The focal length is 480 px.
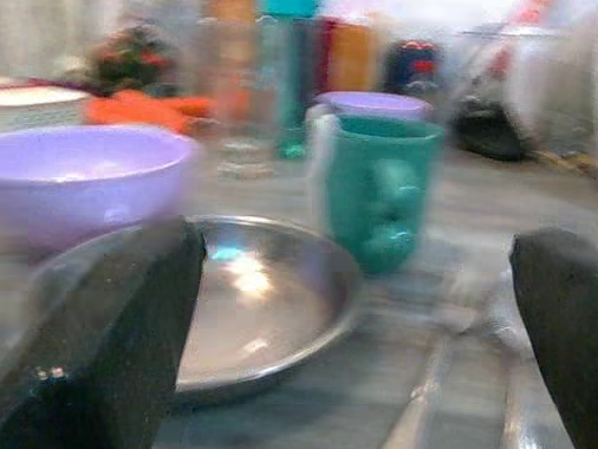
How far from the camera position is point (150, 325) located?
0.074 meters

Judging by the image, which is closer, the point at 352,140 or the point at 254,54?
the point at 352,140

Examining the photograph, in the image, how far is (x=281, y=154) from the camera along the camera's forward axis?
544 millimetres

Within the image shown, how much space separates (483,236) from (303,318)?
19.7 cm

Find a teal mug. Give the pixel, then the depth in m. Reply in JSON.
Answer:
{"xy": [379, 186], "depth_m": 0.262}

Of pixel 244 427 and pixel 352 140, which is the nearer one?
pixel 244 427

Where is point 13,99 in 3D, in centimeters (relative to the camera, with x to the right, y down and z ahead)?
(-29.6, -13.0, 52.1)

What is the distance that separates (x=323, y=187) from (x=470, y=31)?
1.773 ft

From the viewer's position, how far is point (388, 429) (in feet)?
0.627

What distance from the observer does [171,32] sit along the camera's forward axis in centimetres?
79.0

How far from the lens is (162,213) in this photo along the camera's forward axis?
303 millimetres

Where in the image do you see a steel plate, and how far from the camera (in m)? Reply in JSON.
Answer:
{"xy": [255, 305], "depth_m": 0.265}

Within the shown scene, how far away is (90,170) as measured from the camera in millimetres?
375

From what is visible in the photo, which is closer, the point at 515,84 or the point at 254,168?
the point at 254,168

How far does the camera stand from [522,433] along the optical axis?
0.621ft

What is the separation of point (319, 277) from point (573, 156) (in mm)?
525

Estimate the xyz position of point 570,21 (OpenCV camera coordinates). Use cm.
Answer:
(38.3, -28.6, 65.5)

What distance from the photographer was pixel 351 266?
25.6cm

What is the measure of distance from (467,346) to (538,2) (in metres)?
0.586
